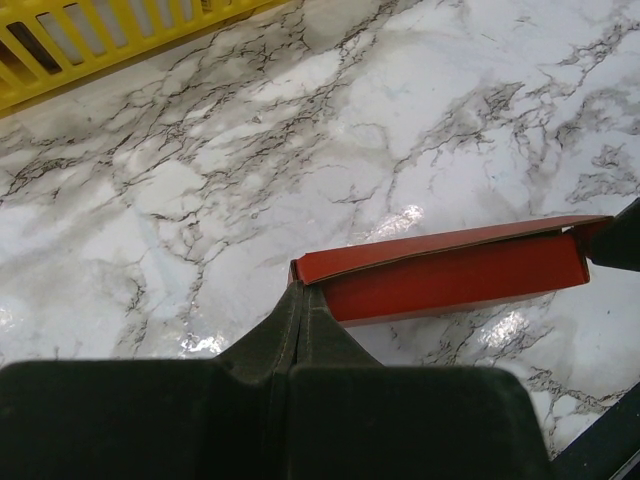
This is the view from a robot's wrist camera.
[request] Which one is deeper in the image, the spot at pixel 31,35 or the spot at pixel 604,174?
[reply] the spot at pixel 604,174
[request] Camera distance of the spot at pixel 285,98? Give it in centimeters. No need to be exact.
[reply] approx. 27 cm
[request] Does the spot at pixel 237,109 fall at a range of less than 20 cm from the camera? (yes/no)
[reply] no
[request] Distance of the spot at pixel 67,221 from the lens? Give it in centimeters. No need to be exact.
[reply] approx. 23 cm
